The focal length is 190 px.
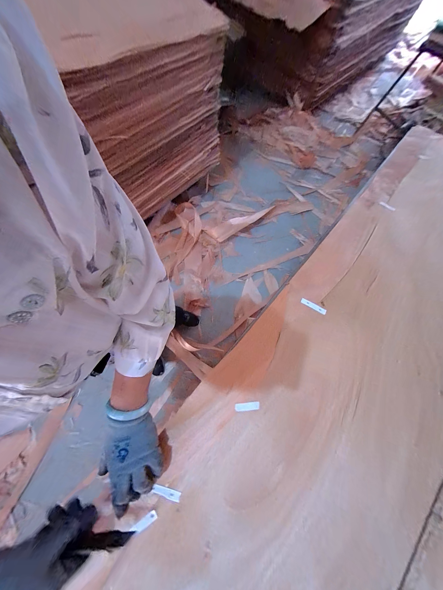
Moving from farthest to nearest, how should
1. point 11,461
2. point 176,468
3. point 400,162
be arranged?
1. point 11,461
2. point 400,162
3. point 176,468

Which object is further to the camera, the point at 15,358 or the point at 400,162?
the point at 400,162

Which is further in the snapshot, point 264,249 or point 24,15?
point 264,249

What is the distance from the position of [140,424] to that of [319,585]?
36.4 centimetres

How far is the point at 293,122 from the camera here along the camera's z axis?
1945 millimetres

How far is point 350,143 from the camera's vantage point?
1973 millimetres

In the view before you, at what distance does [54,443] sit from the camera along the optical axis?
0.951 m

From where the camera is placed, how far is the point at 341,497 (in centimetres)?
32.3

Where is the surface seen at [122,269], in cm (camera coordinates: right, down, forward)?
(-9.6, -2.5, 18.3)

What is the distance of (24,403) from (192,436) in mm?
267

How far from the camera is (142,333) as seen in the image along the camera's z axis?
26.0 centimetres

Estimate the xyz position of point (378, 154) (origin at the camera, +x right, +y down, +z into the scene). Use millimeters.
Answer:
(1650, -1476, 1966)

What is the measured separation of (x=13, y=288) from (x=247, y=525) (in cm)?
45.9

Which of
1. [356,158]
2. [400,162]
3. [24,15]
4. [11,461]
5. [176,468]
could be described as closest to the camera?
[24,15]

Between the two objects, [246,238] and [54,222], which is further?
[246,238]

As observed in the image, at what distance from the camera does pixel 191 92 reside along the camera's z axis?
984 millimetres

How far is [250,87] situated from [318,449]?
296.2cm

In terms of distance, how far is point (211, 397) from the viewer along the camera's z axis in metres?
0.375

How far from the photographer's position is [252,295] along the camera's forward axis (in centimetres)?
130.2

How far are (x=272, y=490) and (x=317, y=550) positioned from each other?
9.6cm

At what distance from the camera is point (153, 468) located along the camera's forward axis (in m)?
0.306

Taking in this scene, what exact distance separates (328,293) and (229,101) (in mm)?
2265

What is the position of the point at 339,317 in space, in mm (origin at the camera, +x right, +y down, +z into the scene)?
(285, 54, 454)
